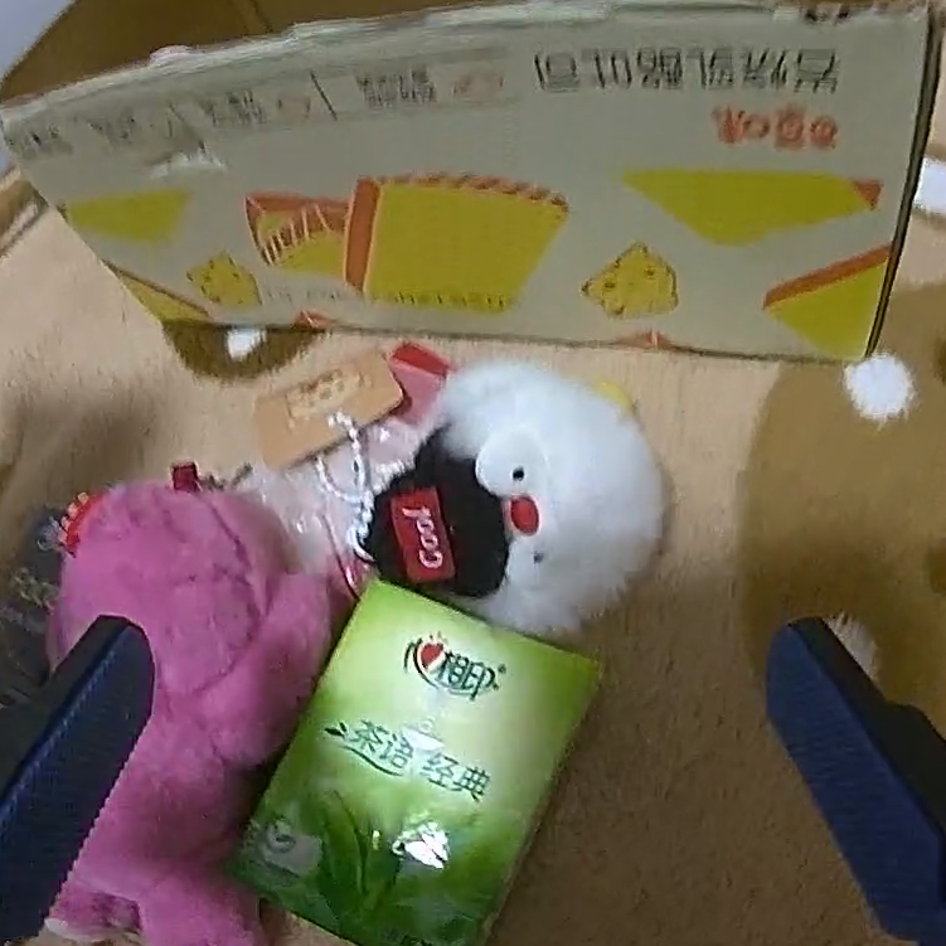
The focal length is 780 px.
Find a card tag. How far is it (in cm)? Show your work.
Position in the image: (297, 420)
Endpoints: (259, 438), (395, 380)
Apparent size = sqrt((395 - 259)^2 + (438 - 380)^2) = 148 px
Actual size ≈ 4.0 cm
Distance from the camera = focal length * actual size / apparent size = 780 * 4.0 / 148 = 21.1 cm
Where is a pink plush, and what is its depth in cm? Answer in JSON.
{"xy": [193, 568], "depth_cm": 15.1}
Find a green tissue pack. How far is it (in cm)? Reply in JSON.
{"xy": [396, 818], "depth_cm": 13.5}
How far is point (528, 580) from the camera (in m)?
0.16
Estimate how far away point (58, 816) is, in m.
0.07
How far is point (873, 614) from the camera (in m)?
0.16
